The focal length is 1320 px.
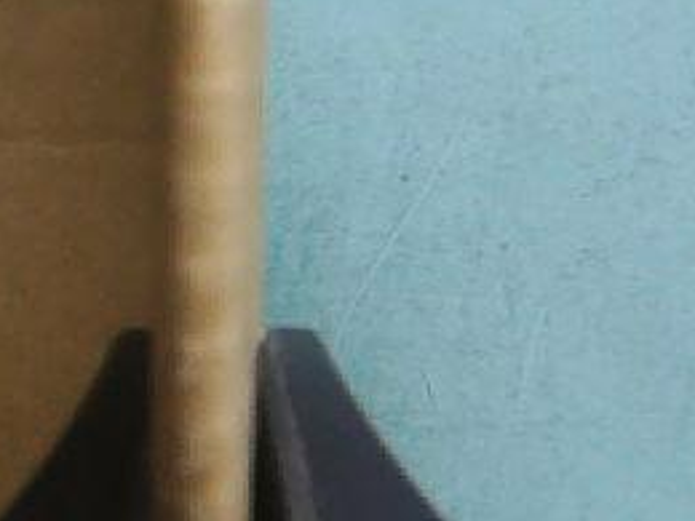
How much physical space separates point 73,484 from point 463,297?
0.897 feet

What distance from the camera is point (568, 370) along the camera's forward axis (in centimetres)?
36.0

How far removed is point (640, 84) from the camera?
37.6 cm

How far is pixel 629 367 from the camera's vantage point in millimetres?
361

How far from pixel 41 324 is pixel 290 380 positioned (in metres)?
0.077

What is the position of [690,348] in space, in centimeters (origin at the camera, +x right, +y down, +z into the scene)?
(8.8, 2.2, 36.3)

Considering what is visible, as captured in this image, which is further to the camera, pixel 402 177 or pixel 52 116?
pixel 402 177

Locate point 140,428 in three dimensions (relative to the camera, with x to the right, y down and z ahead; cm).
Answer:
(-1.5, 1.2, 10.0)

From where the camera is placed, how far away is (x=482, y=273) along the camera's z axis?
1.190ft

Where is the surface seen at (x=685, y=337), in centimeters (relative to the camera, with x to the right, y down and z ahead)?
(8.7, 1.9, 36.3)

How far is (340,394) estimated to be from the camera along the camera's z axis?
0.107 metres

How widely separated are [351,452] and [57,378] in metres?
0.091

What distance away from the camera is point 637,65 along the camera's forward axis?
1.237 ft

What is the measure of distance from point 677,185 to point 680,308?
1.31 inches

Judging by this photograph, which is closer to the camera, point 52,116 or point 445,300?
point 52,116

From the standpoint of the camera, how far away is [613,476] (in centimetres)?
35.5

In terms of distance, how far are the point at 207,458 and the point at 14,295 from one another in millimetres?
88

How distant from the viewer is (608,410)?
35.8 centimetres

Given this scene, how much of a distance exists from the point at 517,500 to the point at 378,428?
0.038 meters

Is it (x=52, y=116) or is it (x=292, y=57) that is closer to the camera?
(x=52, y=116)

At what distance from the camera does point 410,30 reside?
374 millimetres
